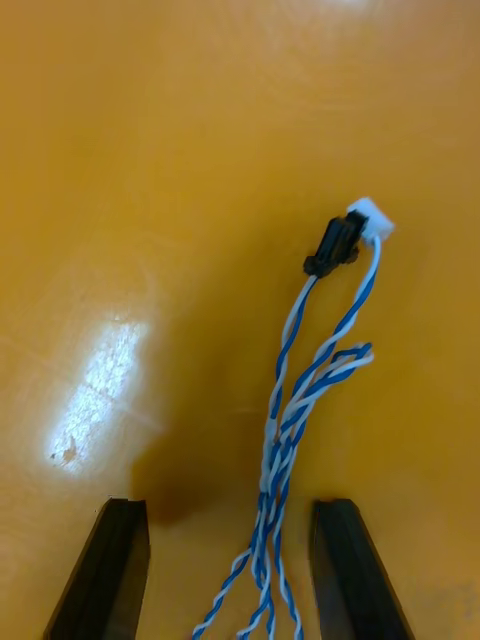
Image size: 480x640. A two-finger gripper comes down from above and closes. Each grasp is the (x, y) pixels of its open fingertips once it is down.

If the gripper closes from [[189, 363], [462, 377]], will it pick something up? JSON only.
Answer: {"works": true}

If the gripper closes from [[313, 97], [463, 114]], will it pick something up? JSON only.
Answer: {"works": false, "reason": "misses"}

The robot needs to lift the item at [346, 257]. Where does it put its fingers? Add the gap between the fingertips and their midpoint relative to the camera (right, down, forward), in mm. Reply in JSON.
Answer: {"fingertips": [[268, 332], [395, 355]], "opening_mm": 27, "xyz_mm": [21, 5, 85]}

